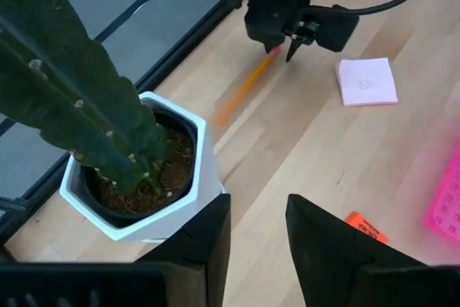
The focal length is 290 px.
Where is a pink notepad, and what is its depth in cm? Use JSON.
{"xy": [365, 79], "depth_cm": 42.7}
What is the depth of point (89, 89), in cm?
17.7
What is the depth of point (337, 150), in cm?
39.4
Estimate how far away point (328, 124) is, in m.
0.41
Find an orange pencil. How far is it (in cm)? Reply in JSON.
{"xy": [226, 111], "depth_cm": 43.6}
